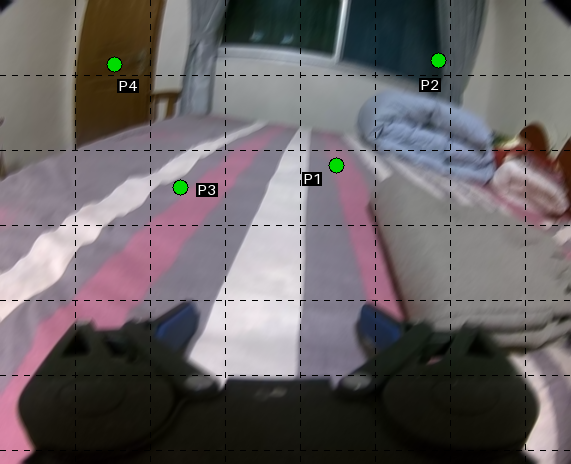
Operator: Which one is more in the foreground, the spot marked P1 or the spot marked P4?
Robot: The spot marked P1.
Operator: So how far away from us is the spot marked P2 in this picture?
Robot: Approximately 133.0 cm.
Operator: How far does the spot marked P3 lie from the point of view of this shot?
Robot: Approximately 32.6 cm.
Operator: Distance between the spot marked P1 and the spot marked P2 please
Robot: Approximately 175.3 cm.
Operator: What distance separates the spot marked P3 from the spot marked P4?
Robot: Approximately 192.1 cm.
